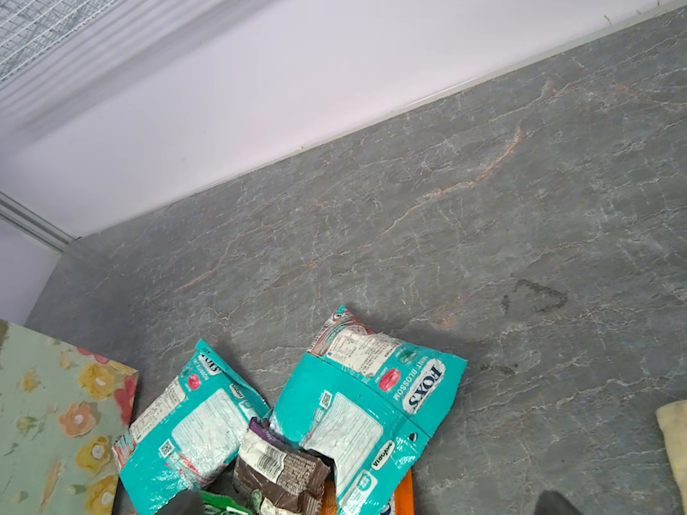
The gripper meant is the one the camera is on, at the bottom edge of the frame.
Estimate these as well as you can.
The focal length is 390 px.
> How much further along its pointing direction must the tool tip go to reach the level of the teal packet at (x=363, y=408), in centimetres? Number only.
15.0
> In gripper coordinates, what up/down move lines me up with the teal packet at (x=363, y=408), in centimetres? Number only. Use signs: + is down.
10.4
